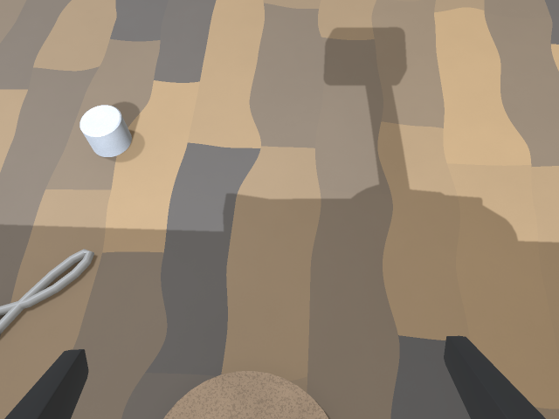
At what distance from the camera does the spot at pixel <224, 51> appear? Roughly is fine. 35cm
Report the depth value at the cylinder near <106, 131>. Roughly is fine. 29cm
Of the spot at pixel <86, 103> and the spot at pixel <254, 411>, which has the smaller depth? The spot at pixel <254, 411>
